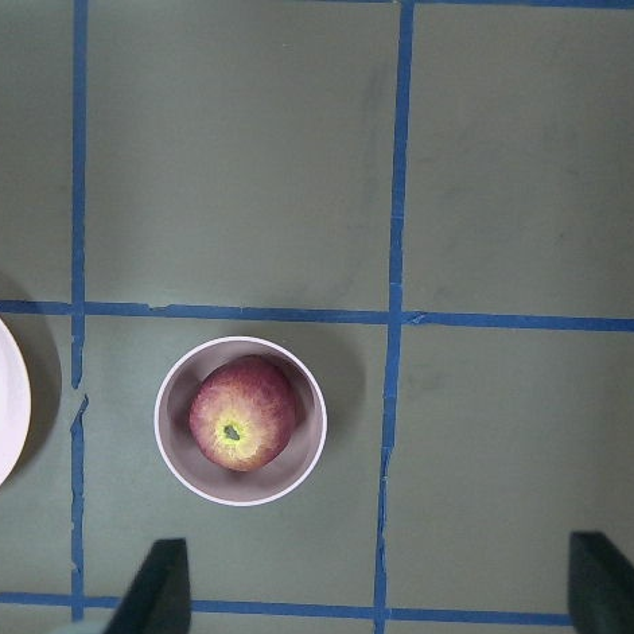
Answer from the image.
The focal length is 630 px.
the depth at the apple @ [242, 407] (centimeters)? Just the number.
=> 41.9
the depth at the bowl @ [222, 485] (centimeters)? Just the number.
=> 45.0
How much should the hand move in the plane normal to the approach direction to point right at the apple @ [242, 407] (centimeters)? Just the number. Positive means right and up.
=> [-7.2, -2.4]
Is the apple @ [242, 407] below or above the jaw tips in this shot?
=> Above.
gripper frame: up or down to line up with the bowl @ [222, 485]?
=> down
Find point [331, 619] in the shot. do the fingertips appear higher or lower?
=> Higher.
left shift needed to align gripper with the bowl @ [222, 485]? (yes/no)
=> Yes.
